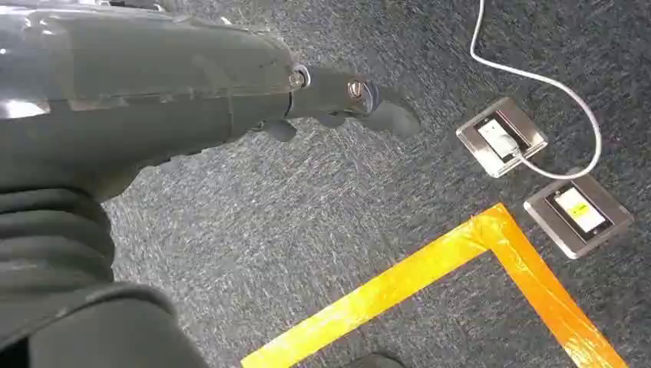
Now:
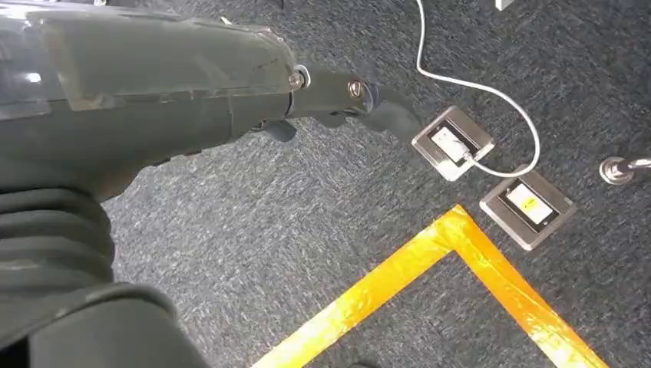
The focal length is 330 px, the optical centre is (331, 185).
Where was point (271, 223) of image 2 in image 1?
[300, 202]
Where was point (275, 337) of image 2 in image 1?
[295, 317]
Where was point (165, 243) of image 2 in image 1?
[192, 212]
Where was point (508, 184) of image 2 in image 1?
[558, 186]
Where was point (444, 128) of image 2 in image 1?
[493, 120]
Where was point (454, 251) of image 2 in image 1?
[490, 250]
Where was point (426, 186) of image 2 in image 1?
[467, 180]
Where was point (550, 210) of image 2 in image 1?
[602, 219]
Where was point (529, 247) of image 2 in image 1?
[574, 255]
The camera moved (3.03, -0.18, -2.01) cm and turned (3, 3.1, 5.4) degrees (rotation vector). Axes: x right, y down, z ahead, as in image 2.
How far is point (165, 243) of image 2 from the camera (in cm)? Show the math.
Match in image 1: (192, 212)
Lens distortion: small
Without the rotation = (192, 212) rotated by (-3, -3.1, -5.4) degrees = (174, 245)
Disparity in x = 174 - 165 = 9 px, too small to triangulate
Depth by eye ≈ 73.6 cm
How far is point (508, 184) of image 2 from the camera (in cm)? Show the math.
Match in image 1: (558, 186)
Lens distortion: small
Without the rotation = (558, 186) rotated by (-3, -3.1, -5.4) degrees = (533, 183)
Disparity in x = 533 - 508 = 25 px
Pixels from centre = 533 - 331 = 202 px
Depth = (focal length * move right - pixels from centre * move ahead) / disparity = (330 * 3.03 - 202 * (-2.01)) / 25 = (999.9 - (-406.02)) / 25 = 1405.92 / 25 = 56.2 cm
